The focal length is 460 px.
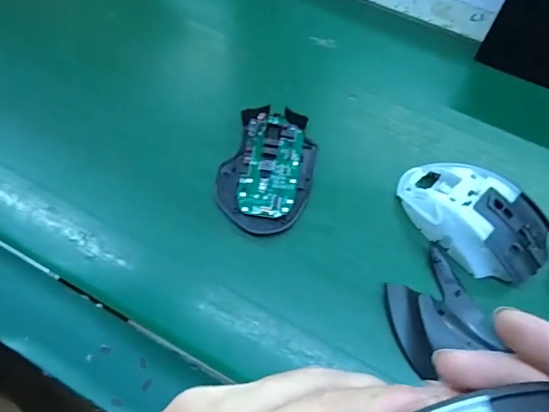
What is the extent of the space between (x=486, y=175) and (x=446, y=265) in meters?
0.075

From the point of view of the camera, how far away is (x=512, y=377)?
16.2cm

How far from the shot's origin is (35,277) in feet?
1.082

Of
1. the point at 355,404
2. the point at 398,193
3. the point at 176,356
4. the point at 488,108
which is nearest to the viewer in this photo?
the point at 355,404

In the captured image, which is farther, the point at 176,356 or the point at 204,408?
the point at 176,356

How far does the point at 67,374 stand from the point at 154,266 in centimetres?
8.9

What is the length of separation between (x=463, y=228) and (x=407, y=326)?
83 millimetres

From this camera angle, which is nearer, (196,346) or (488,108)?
(196,346)

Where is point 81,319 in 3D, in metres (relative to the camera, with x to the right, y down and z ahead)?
(-0.134, 0.079, 0.318)

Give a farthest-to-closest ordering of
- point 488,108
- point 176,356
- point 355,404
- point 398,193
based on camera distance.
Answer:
point 488,108 → point 398,193 → point 176,356 → point 355,404

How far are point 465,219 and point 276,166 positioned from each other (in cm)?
14.9

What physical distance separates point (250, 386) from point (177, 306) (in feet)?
0.582

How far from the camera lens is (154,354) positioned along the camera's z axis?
309 mm

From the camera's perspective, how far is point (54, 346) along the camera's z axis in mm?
305

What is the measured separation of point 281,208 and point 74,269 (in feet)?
0.517

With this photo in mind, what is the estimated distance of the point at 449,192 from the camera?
1.127 feet

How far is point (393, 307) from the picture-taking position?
31.9 cm

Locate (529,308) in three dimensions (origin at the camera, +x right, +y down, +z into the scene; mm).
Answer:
(184, 74, 331)

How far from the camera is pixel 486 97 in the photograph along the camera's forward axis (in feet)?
1.496

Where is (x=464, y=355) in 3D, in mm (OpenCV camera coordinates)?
(67, 53, 162)

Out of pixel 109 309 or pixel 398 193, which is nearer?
pixel 109 309

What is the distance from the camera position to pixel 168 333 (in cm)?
31.8

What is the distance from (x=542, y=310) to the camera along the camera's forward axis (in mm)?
333
